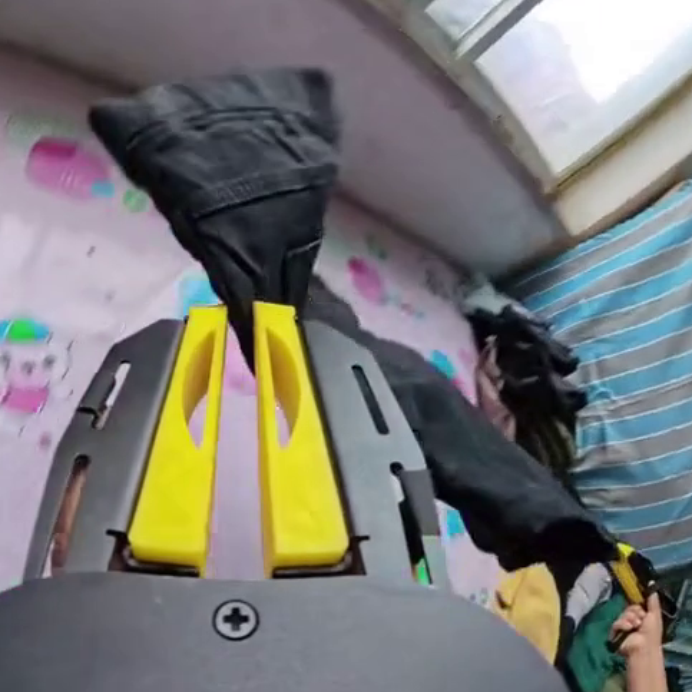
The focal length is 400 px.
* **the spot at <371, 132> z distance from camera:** 1.055m
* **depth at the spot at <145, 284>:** 0.570m
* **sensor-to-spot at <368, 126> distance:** 1.034m
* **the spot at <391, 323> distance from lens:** 1.131m
